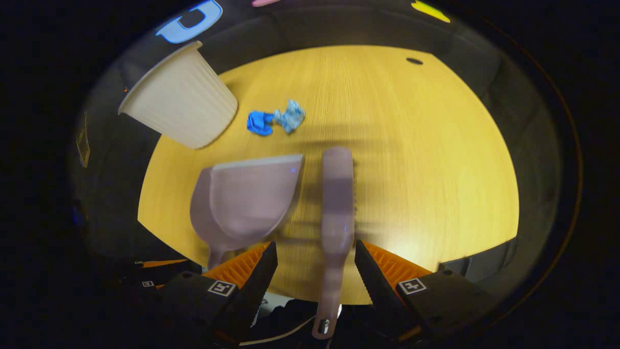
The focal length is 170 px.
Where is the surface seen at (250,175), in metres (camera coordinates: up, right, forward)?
(-0.002, -0.098, 0.259)

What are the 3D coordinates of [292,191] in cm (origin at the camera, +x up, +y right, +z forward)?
(-2.7, -2.5, 23.0)

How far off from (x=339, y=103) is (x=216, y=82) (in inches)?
9.87

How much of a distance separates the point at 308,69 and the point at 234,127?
0.829ft

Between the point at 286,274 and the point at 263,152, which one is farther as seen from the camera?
the point at 263,152

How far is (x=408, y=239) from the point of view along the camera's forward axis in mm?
173

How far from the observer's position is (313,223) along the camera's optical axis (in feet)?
0.701

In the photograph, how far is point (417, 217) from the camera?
18.1cm

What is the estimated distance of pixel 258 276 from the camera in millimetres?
89

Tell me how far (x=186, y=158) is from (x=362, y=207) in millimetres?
419

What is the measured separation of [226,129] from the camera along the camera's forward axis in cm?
32.1

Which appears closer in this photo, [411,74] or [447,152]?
[447,152]

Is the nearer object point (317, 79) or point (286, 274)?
point (286, 274)

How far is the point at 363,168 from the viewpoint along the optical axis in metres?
0.225

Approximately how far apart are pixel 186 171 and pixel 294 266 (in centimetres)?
34.3

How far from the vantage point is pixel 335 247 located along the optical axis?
0.156 meters

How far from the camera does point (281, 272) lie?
0.199 m

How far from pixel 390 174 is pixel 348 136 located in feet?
0.303

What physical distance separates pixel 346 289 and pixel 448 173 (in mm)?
246

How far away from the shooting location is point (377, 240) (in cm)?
18.4

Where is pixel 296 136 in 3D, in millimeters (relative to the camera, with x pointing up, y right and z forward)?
(72, -23, 271)
